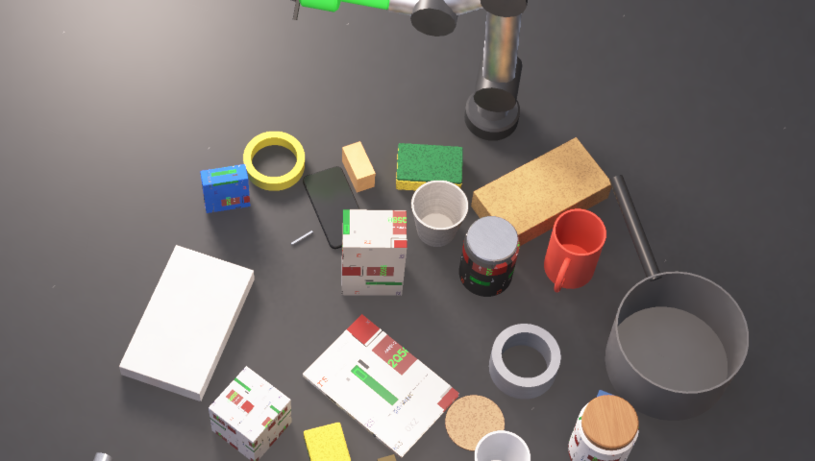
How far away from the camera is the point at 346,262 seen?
2.359 m

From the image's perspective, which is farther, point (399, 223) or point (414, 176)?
point (414, 176)

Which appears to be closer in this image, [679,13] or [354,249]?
[354,249]

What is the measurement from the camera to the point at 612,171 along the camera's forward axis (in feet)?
8.499

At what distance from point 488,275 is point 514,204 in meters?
0.156

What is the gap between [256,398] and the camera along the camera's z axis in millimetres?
2269

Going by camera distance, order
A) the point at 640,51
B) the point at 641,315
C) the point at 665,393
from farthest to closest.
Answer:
1. the point at 640,51
2. the point at 641,315
3. the point at 665,393

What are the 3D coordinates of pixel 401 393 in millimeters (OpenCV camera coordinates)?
(-9, 247, 2371)

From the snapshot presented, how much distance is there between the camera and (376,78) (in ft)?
8.712

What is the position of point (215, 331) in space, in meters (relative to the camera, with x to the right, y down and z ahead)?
(-0.292, 0.154, 2.380)

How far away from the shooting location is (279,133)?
2.565 meters

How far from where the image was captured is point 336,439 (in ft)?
7.598

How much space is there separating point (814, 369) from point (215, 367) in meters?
0.928

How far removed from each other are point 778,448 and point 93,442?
102.9 centimetres

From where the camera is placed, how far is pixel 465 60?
2.682 metres

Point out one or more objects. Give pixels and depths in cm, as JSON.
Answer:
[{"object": "block", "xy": [358, 166], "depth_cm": 252.0}, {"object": "coaster", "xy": [473, 421], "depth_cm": 236.2}]

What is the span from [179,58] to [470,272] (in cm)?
64.8

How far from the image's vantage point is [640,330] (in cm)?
244.9
